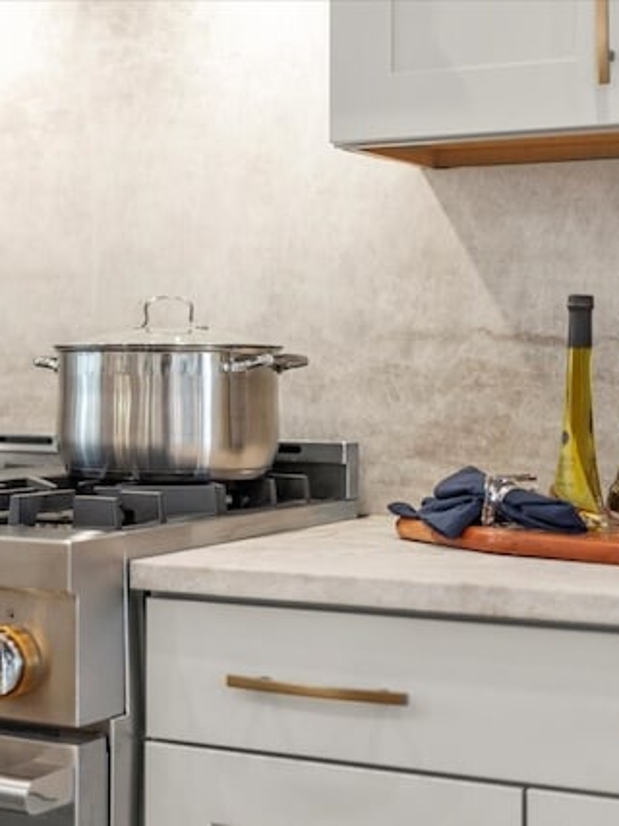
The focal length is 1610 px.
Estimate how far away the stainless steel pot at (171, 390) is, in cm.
206.8
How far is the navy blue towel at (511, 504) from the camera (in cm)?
191.9
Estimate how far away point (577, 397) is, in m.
2.01
